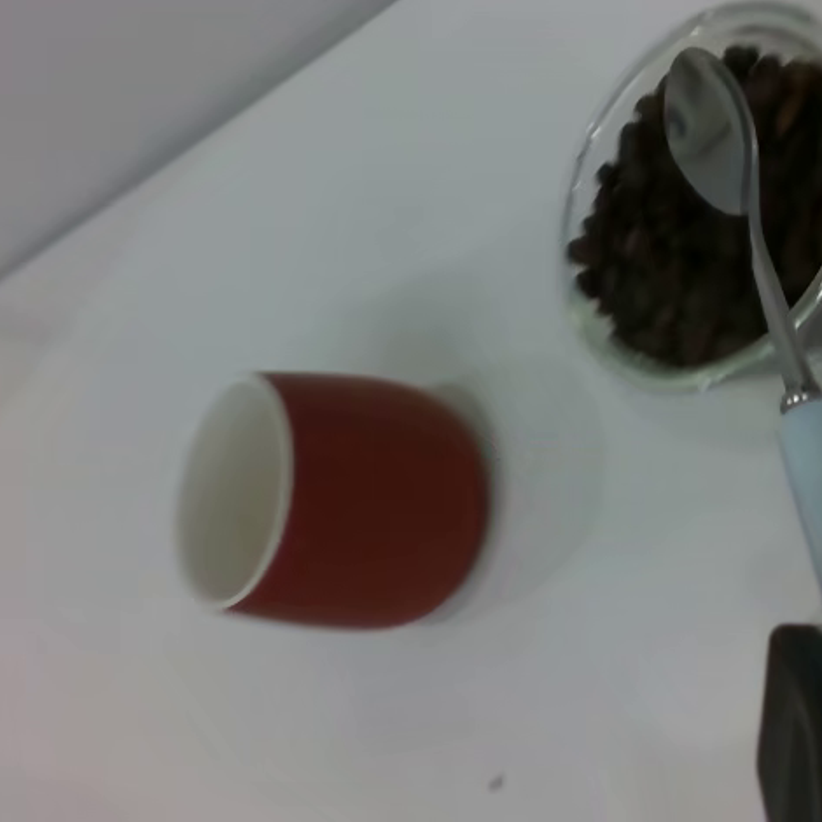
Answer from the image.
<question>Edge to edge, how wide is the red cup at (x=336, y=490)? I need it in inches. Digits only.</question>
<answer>4.3</answer>
